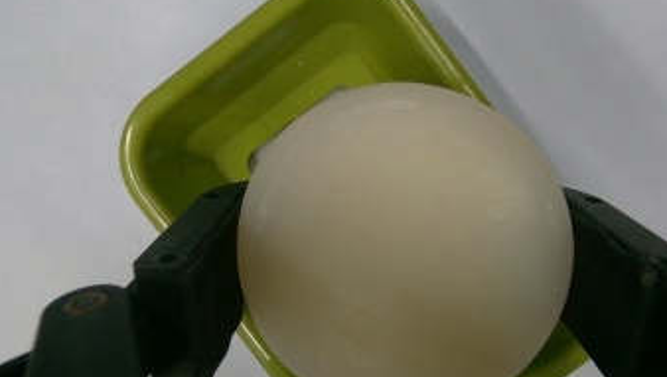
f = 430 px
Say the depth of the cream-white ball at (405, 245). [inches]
Approx. 2.9 in.
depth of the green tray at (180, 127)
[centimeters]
Approx. 12.4 cm.
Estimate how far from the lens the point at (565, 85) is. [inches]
Approx. 5.4 in.
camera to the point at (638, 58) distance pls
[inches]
Approx. 5.3 in.
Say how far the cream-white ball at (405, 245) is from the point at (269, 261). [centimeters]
Approx. 2.4 cm.
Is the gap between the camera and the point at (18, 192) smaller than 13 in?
Yes.
